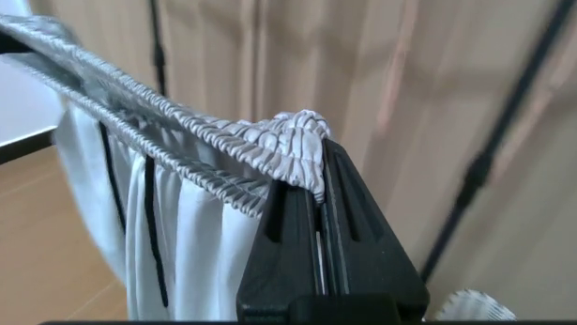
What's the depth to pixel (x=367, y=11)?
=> The camera is 0.665 m from pixel (x=367, y=11).
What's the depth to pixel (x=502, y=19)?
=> The camera is 0.577 m from pixel (x=502, y=19).
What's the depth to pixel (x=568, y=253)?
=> The camera is 0.754 m from pixel (x=568, y=253).
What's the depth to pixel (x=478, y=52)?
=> The camera is 0.619 m from pixel (x=478, y=52).
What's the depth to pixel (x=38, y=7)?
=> The camera is 1.099 m from pixel (x=38, y=7).
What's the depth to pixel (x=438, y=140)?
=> The camera is 0.748 m from pixel (x=438, y=140).
